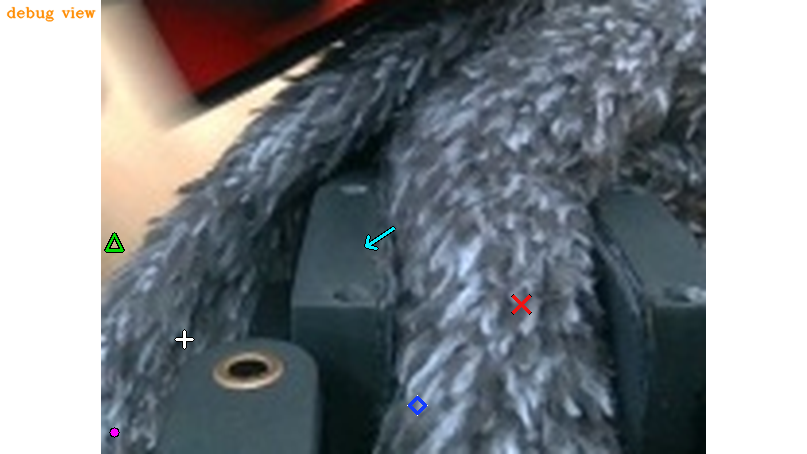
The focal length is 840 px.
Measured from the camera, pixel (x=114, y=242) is 0.279m away.
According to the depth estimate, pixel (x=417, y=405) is 0.074m from the camera.
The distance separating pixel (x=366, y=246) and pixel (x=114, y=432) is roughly 0.033m.
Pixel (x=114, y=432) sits 0.087m from the camera.
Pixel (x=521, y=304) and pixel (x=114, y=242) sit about 0.227m from each other.
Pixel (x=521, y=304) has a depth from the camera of 0.078m.
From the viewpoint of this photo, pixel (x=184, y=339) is 0.090m away.
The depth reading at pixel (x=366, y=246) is 0.084m.
